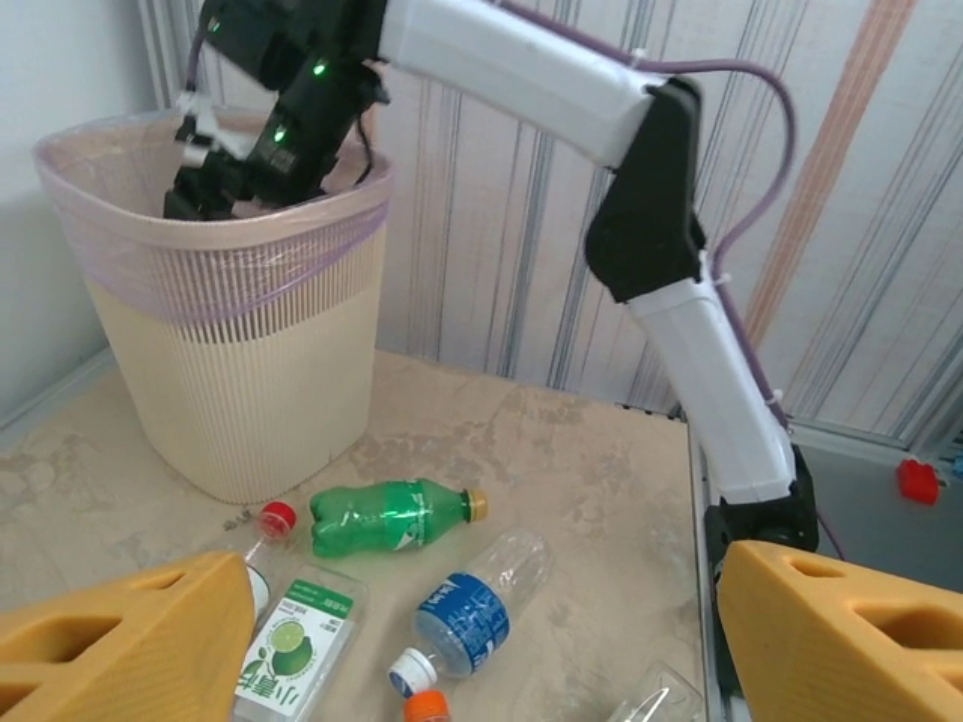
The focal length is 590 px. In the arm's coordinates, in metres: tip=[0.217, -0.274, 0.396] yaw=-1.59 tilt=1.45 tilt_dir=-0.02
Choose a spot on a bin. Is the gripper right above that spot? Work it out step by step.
Bin: pixel (238, 322)
Spot straight below the gripper: below the image
Offset right in the image ≈ -0.171 m
Offset up in the image ≈ 0.323 m
Image right, in the arm's axes = (cos(yaw), sin(yaw)) = (cos(-1.59), sin(-1.59)) = (-0.019, -1.000)
Image up, in the arm's axes = (-sin(yaw), cos(yaw)) = (1.000, -0.019)
Move = offset right · image right + offset up · image up = -0.171 · (-0.019, -1.000) + 0.323 · (1.000, -0.019) = (0.326, 0.165) m
Target = tip + move = (0.217, -0.274) + (0.326, 0.165) = (0.543, -0.109) m
Distance to move = √(0.326² + 0.165²) = 0.365 m
Lined up (within 0.02 m)? 0.365 ≥ 0.02, so no
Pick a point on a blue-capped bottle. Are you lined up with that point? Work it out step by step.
Blue-capped bottle: pixel (467, 617)
Spot straight below the gripper: below the image
Offset right in the image ≈ 0.018 m
Offset up in the image ≈ 0.197 m
Image right, in the arm's axes = (cos(yaw), sin(yaw)) = (cos(-1.59), sin(-1.59)) = (-0.019, -1.000)
Image up, in the arm's axes = (-sin(yaw), cos(yaw)) = (1.000, -0.019)
Move = offset right · image right + offset up · image up = 0.018 · (-0.019, -1.000) + 0.197 · (1.000, -0.019) = (0.197, -0.022) m
Target = tip + move = (0.217, -0.274) + (0.197, -0.022) = (0.414, -0.296) m
Distance to move = √(0.197² + (-0.022)²) = 0.198 m
Lined up (within 0.02 m)? 0.198 ≥ 0.02, so no
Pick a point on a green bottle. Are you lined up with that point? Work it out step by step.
Green bottle: pixel (388, 515)
Spot straight below the gripper: below the image
Offset right in the image ≈ -0.053 m
Offset up in the image ≈ 0.294 m
Image right, in the arm's axes = (cos(yaw), sin(yaw)) = (cos(-1.59), sin(-1.59)) = (-0.019, -1.000)
Image up, in the arm's axes = (-sin(yaw), cos(yaw)) = (1.000, -0.019)
Move = offset right · image right + offset up · image up = -0.053 · (-0.019, -1.000) + 0.294 · (1.000, -0.019) = (0.295, 0.047) m
Target = tip + move = (0.217, -0.274) + (0.295, 0.047) = (0.512, -0.227) m
Distance to move = √(0.295² + 0.047²) = 0.299 m
Lined up (within 0.02 m)? 0.299 ≥ 0.02, so no
